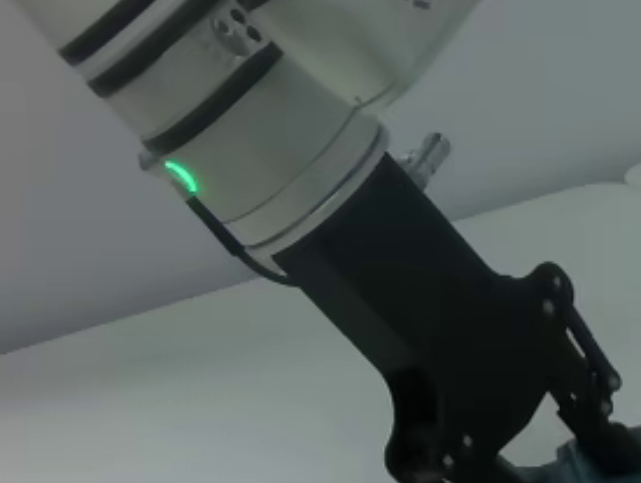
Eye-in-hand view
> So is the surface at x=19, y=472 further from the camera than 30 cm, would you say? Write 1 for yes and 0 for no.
1
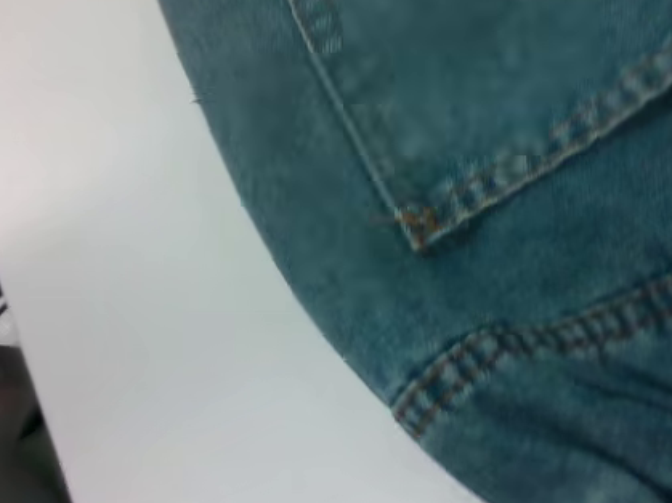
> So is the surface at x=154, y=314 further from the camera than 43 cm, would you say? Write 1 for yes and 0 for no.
0
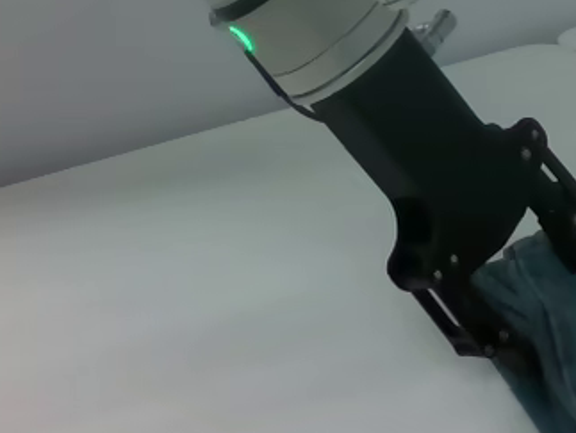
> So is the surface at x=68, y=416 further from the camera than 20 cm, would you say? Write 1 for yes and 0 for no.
1
